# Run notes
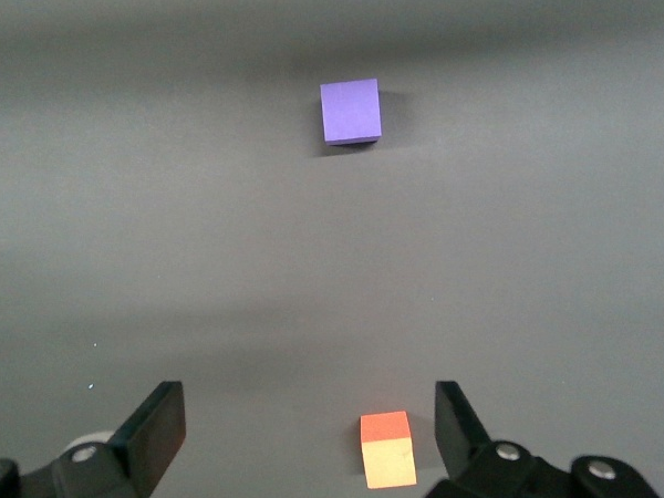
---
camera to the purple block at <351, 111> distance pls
46.3 cm
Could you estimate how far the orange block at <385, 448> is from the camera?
52.4 cm
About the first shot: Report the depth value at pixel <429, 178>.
52.2 cm
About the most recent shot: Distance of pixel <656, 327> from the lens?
53.4 cm
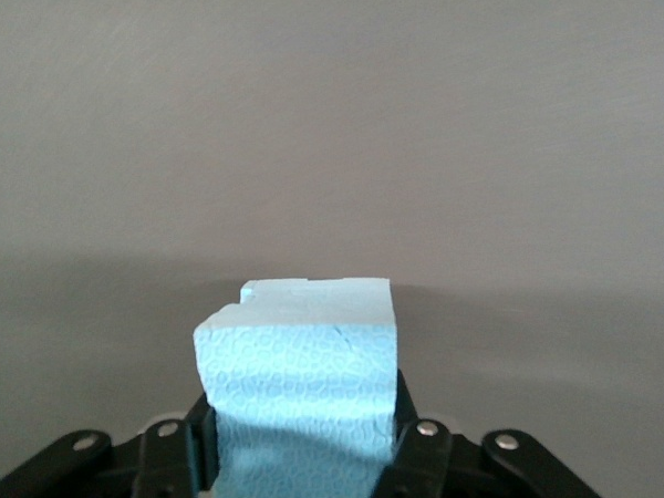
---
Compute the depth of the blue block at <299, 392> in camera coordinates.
12.6 cm
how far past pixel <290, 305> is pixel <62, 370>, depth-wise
8.3 cm
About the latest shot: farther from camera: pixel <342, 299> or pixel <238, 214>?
Pixel <238, 214>
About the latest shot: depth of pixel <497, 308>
21.4 cm
